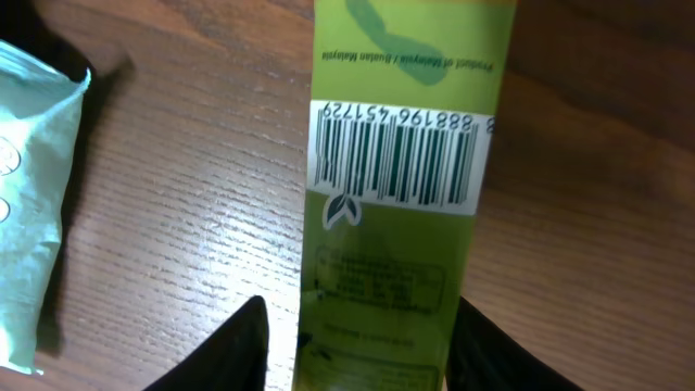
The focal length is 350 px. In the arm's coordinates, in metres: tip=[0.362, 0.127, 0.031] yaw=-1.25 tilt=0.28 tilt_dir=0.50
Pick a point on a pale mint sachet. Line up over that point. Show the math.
Pale mint sachet: at (32, 196)
Where the gripper would land: (343, 323)
Error right in the image: about -0.107 m
Error up in the image: about 0.029 m
Image right, in the arm's axes = (cos(yaw), sin(yaw)) = (cos(-1.25), sin(-1.25)) = (0.315, -0.949)
Image up, in the arm's axes = (-sin(yaw), cos(yaw)) = (0.949, 0.315)
Move = error right * image right + error up * image up = -0.107 * (0.315, -0.949) + 0.029 * (0.949, 0.315) = (-0.006, 0.111) m
Goal = tip + move = (0.362, 0.127) + (-0.006, 0.111) = (0.356, 0.238) m
Length of the move = sqrt((-0.006)^2 + 0.111^2) = 0.111 m
Lined up already (within 0.02 m)? 0.111 >= 0.02, so no
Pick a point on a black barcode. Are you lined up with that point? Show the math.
Black barcode: at (396, 159)
Where the gripper would land: (343, 323)
Error right in the image: about 0.011 m
Error up in the image: about 0.045 m
Image right, in the arm's axes = (cos(yaw), sin(yaw)) = (cos(-1.25), sin(-1.25)) = (0.315, -0.949)
Image up, in the arm's axes = (-sin(yaw), cos(yaw)) = (0.949, 0.315)
Move = error right * image right + error up * image up = 0.011 * (0.315, -0.949) + 0.045 * (0.949, 0.315) = (0.046, 0.004) m
Goal = tip + move = (0.362, 0.127) + (0.046, 0.004) = (0.408, 0.131) m
Length of the move = sqrt(0.046^2 + 0.004^2) = 0.046 m
Lined up (within 0.02 m)? 0.046 >= 0.02, so no
